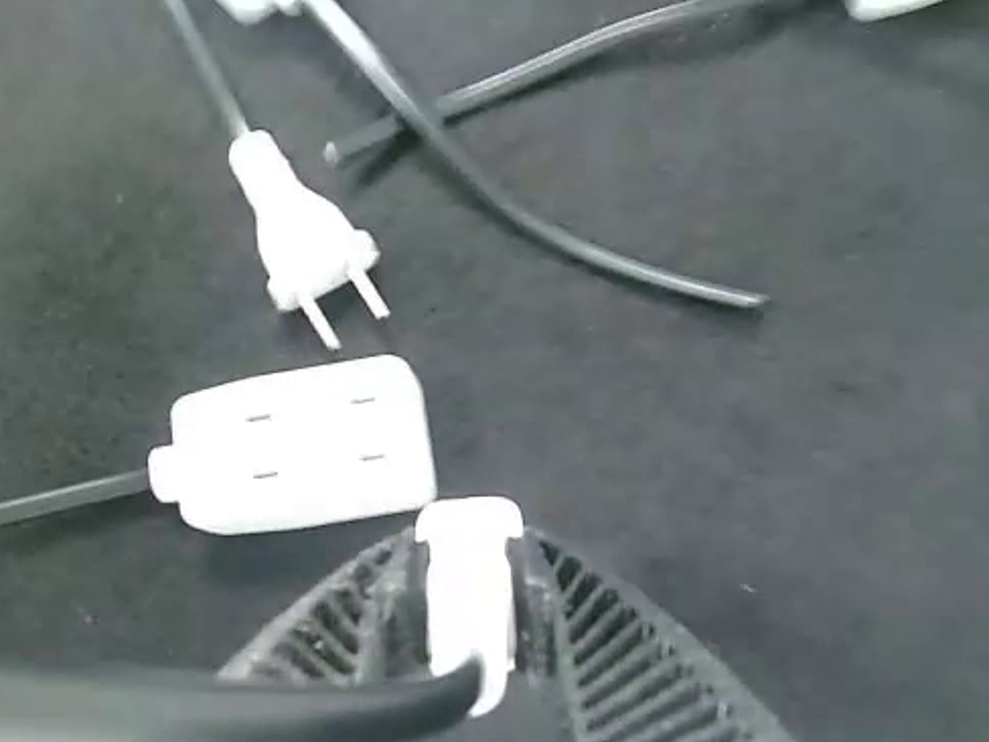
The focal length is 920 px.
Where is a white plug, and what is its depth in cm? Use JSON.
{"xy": [317, 252], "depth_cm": 20.1}
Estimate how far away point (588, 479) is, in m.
0.206
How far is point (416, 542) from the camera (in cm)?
12.8
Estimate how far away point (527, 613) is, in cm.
12.2
